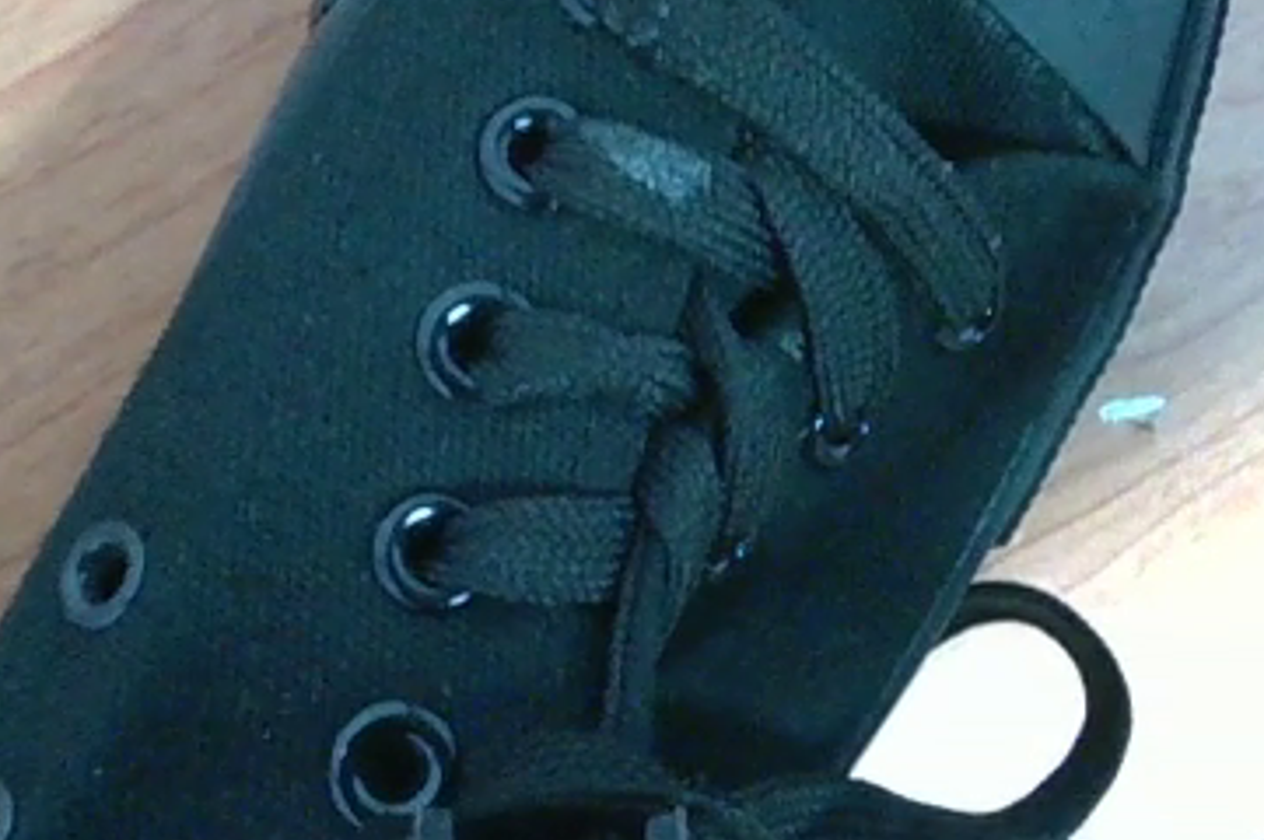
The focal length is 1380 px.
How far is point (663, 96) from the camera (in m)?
0.112
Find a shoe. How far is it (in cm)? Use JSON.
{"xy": [663, 295], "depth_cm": 11.0}
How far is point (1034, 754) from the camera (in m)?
0.176
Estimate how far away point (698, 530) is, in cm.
10.8
